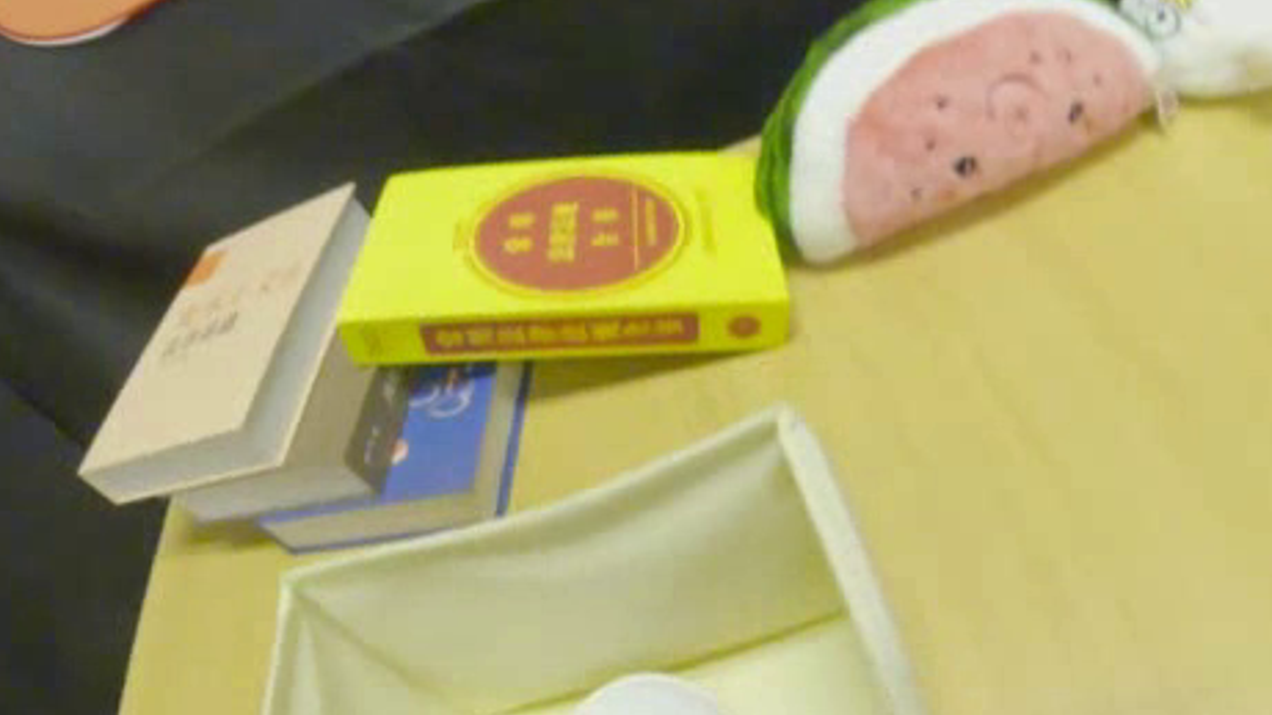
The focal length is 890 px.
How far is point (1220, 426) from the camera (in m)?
0.35
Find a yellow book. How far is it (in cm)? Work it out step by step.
Location: (547, 258)
Edges: (357, 266), (779, 249)
Apparent span = sqrt((779 - 357)^2 + (266 - 249)^2) = 422 px
True span: about 25.7 cm
Depth = focal length * true span / apparent span = 890 * 25.7 / 422 = 54.2 cm
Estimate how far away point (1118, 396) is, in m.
0.39
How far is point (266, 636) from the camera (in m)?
0.53
